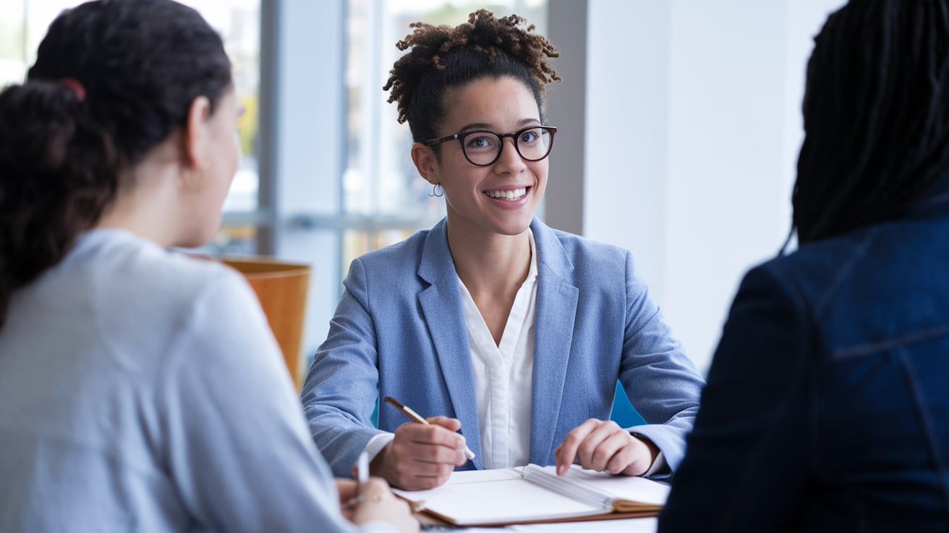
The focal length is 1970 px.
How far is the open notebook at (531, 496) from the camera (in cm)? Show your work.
Endpoints: (408, 501), (668, 486)
Real size ≈ 26.5 cm
Apparent size = √((668 − 408)² + (501 − 486)²) = 260 px
Distance from the camera = focal length × real size / apparent size = 1970 × 26.5 / 260 = 200.8 cm
